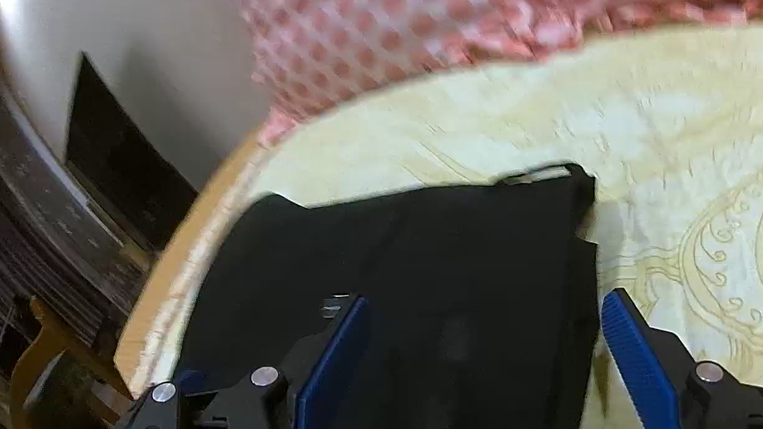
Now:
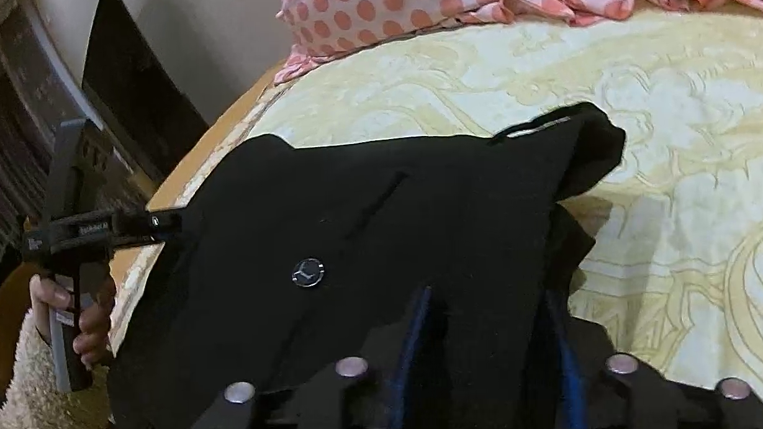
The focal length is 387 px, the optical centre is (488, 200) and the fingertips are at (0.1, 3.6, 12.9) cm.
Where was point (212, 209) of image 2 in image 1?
[228, 273]
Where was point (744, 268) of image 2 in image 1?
[693, 248]
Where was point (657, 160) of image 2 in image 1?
[614, 174]
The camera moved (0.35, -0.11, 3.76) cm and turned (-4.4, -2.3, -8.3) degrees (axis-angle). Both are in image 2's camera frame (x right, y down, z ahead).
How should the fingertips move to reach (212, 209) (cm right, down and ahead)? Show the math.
Same point in image 1: (228, 273)
Lens distortion: too large to triangulate
Depth ≈ 22.3 cm
Right of the camera ≈ -19.6 cm
Down from the camera ≈ 0.6 cm
From the fingertips = (right, down, depth) − fingertips = (-19.6, 0.6, 22.3) − (0.1, 3.6, 12.9) = (-19.7, -3.0, 9.4) cm
Between the fingers? no
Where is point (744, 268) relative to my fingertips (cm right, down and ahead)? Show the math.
Same point in image 1: (693, 248)
Lens distortion: too large to triangulate
Depth ≈ 11.6 cm
Right of the camera ≈ 9.3 cm
Down from the camera ≈ 2.4 cm
From the fingertips = (right, down, depth) − fingertips = (9.3, 2.4, 11.6) − (0.1, 3.6, 12.9) = (9.2, -1.2, -1.3) cm
Between the fingers? no
